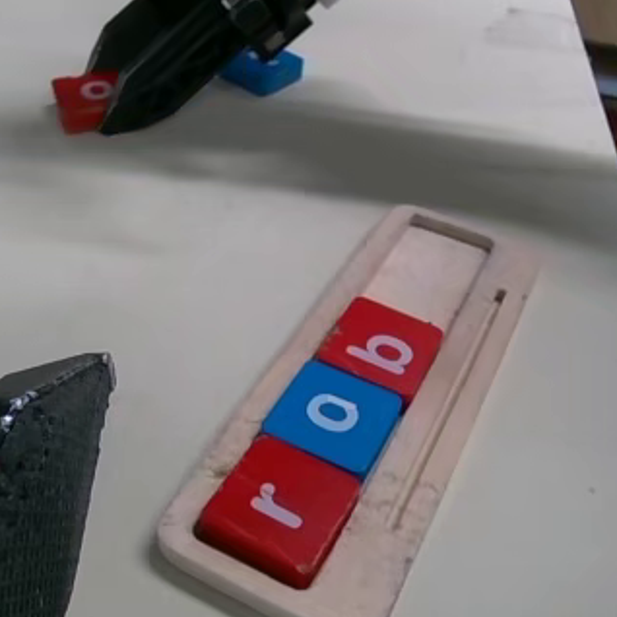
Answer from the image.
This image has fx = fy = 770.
### Express, in the camera's frame, the shift needed to bring the blue block at (336, 416) to the location of the red block at (280, 509): left/right, up/down, forward/back.
left: 0.6 inches / down: 0.8 inches / back: 0.9 inches

### Is the red block at (280, 509) less than 1.8 inches in width? (Y/N)
Y

### Is the blue block at (336, 416) too wide to fit in the gripper, which opens to 3 inches? (Y/N)
N

